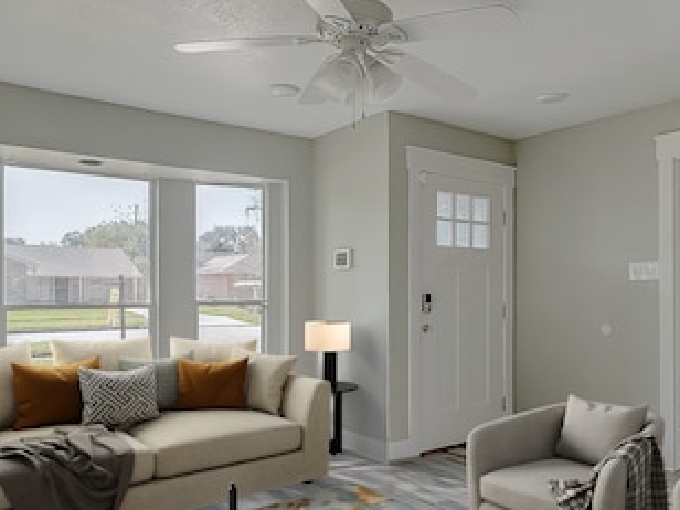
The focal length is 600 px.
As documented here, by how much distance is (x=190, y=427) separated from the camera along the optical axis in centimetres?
360

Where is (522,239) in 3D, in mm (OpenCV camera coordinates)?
(1633, -132, 5219)

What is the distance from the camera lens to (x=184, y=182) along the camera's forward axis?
506cm

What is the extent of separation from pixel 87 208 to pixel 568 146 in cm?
386

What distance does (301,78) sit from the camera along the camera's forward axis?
3.84 metres

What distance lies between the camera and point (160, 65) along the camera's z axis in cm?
364

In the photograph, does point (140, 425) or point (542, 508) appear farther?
point (140, 425)

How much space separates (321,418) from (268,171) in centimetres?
223

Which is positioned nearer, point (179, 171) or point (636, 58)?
point (636, 58)

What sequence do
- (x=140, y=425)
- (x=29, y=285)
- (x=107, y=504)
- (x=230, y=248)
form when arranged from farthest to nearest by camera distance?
(x=230, y=248), (x=29, y=285), (x=140, y=425), (x=107, y=504)

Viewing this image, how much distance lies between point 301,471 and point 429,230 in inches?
81.1

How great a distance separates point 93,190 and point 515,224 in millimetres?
3514

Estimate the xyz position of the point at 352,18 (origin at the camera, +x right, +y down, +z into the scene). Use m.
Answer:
(0.05, -0.91, 2.32)

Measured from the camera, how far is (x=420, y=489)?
3888 millimetres

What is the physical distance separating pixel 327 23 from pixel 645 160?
299cm

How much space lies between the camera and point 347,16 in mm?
2255

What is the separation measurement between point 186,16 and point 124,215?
89.5 inches

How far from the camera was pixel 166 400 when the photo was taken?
13.1 ft

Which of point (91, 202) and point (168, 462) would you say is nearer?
point (168, 462)

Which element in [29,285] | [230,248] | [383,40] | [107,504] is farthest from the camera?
[230,248]

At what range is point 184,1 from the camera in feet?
9.17

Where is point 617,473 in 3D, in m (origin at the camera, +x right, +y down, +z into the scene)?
(1.16, 0.91, 2.40)

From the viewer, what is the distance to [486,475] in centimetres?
294
